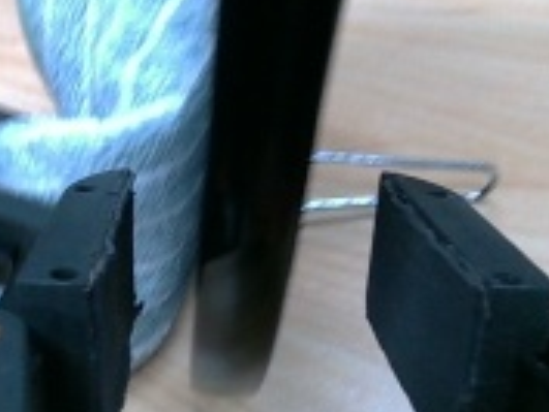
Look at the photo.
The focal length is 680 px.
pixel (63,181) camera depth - 14.4 cm
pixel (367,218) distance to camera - 20.8 cm
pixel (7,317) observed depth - 6.9 cm
